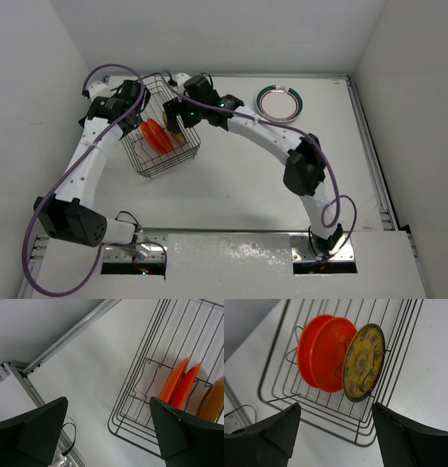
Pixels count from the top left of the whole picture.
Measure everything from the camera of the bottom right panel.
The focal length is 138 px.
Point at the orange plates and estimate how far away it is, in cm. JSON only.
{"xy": [324, 357], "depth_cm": 24.9}
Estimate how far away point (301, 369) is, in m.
0.237
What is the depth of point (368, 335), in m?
0.232
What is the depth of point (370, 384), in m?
0.287
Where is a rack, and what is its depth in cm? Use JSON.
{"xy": [329, 415], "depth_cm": 34.8}
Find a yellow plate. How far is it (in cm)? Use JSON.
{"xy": [364, 362], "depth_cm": 24.9}
